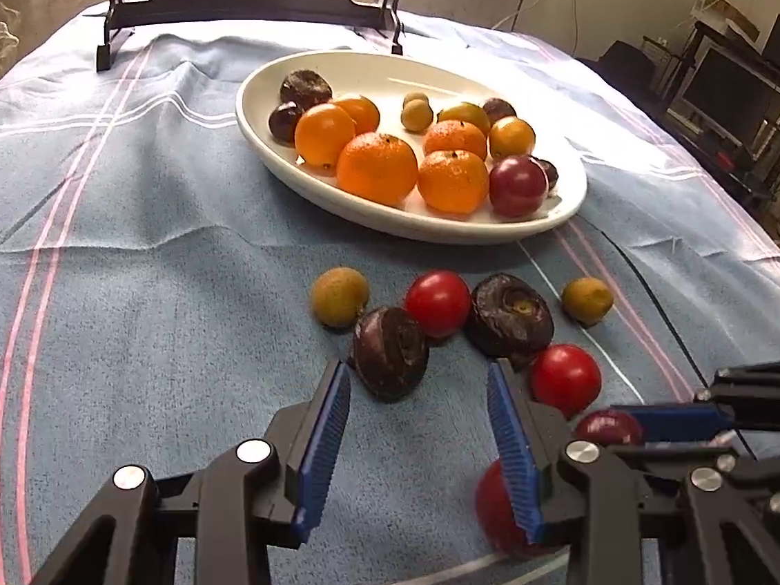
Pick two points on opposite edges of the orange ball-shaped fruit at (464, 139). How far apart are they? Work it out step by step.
Real size ~ 4.1 cm
Edge pixels: (425, 136), (486, 141)
Apparent size = sqrt((486 - 425)**2 + (141 - 136)**2) = 61 px
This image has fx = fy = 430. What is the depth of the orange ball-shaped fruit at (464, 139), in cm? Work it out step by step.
Depth = focal length * real size / apparent size = 430 * 4.1 / 61 = 28.9 cm
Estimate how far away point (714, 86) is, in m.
1.255
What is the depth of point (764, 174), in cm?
109.6
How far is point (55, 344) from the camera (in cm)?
13.0
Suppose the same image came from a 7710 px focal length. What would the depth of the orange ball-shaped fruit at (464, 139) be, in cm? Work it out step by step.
Depth = focal length * real size / apparent size = 7710 * 4.1 / 61 = 518.2 cm
